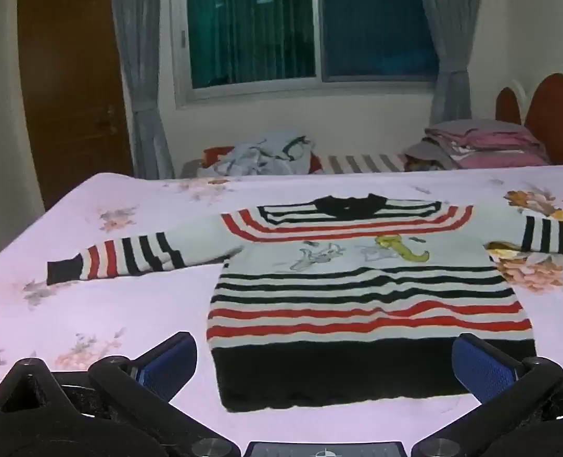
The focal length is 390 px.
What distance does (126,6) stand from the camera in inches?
74.64

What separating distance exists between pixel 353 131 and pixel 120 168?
1.512 metres

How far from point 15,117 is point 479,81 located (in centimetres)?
320.3

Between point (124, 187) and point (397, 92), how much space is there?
1820 mm

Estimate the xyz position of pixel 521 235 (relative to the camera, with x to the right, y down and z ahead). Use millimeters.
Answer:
(449, 11, 638)

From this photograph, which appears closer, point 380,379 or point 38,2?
point 380,379

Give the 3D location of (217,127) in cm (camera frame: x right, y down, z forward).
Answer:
(-40.0, -61.8, 233.3)

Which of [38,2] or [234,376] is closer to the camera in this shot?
[234,376]

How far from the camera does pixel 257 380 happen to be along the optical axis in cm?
39.4

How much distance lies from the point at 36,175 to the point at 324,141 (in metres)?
2.101

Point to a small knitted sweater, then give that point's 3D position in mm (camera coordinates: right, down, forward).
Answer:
(368,299), at (117, 97, 514)

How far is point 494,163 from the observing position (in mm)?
1350

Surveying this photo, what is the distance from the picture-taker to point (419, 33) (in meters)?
2.121

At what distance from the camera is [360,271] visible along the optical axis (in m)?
0.588

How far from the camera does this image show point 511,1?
1.826m

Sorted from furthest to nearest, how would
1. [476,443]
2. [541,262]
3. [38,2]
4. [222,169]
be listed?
1. [38,2]
2. [222,169]
3. [541,262]
4. [476,443]

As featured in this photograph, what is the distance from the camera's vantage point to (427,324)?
44.7 cm

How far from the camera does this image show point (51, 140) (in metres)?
2.366

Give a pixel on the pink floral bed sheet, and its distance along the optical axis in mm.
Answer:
(66, 299), 561 mm
